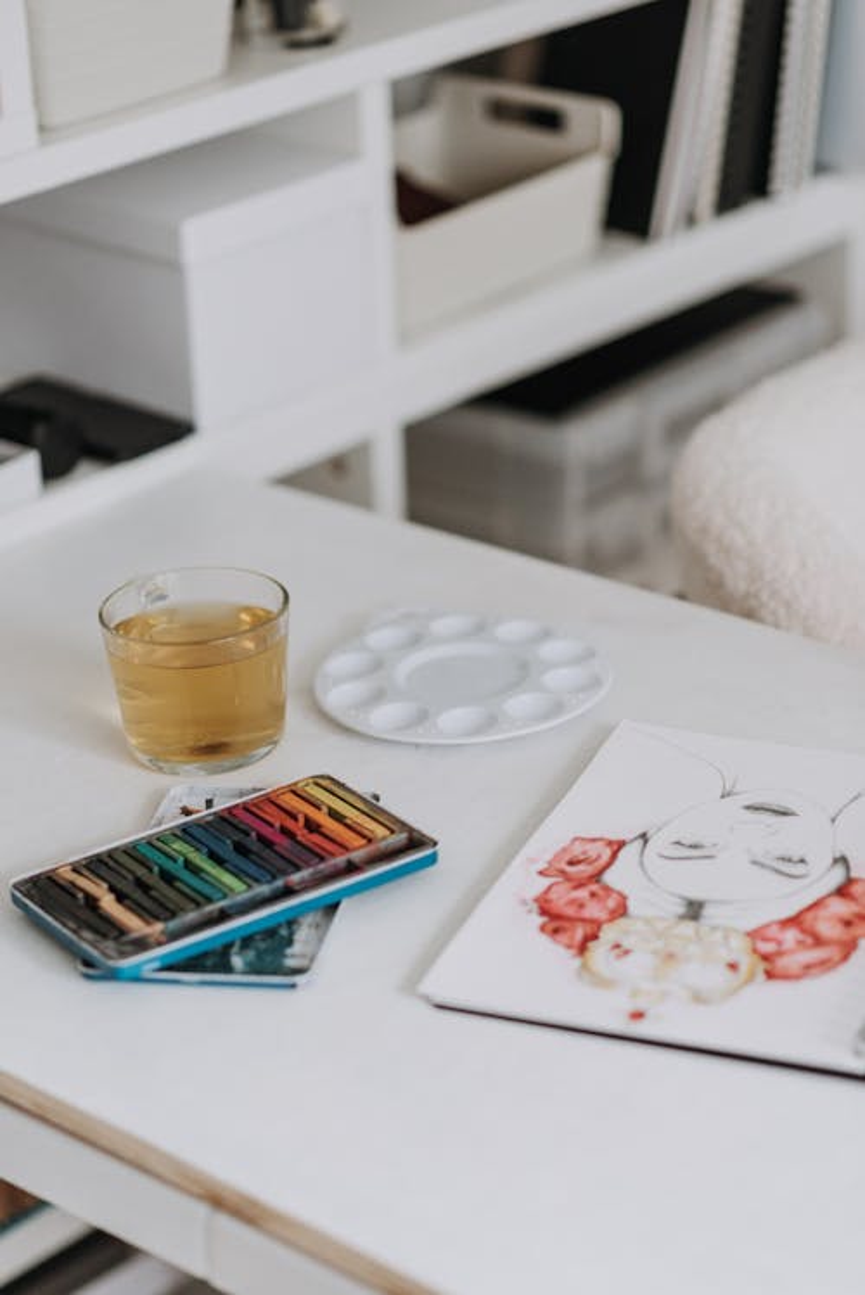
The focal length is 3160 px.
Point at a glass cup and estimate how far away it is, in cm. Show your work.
Pixel: (199, 666)
Edges: (189, 567), (210, 771)
Span in the image = sqrt((210 - 189)^2 + (771 - 567)^2) = 205 px
Real span: about 9.9 cm
Distance = focal length * real span / span in the image = 3160 * 9.9 / 205 = 152.6 cm
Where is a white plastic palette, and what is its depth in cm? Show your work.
Pixel: (461, 676)
Edges: (315, 683), (609, 673)
Span in the image = sqrt((609 - 315)^2 + (683 - 673)^2) = 294 px
Real span: about 14.7 cm
Distance = focal length * real span / span in the image = 3160 * 14.7 / 294 = 158.0 cm
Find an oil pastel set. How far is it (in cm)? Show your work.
Pixel: (220, 875)
Edges: (40, 924), (414, 827)
Span in the image = sqrt((414 - 40)^2 + (924 - 827)^2) = 386 px
Real span: about 17.2 cm
Distance = focal length * real span / span in the image = 3160 * 17.2 / 386 = 140.8 cm
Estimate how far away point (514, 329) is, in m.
2.115
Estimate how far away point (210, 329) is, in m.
1.886
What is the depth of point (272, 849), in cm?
141.6
